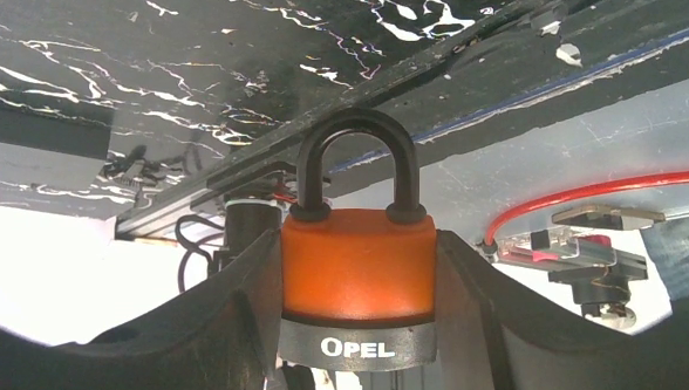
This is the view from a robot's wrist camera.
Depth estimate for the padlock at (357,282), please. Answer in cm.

13.5 cm.

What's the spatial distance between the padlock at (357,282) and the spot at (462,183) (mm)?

430 mm.

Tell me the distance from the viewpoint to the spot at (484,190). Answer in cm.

57.1 cm.

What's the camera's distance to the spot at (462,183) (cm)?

54.5 cm.

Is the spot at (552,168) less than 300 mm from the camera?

No.

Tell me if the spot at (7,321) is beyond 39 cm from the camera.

Yes.

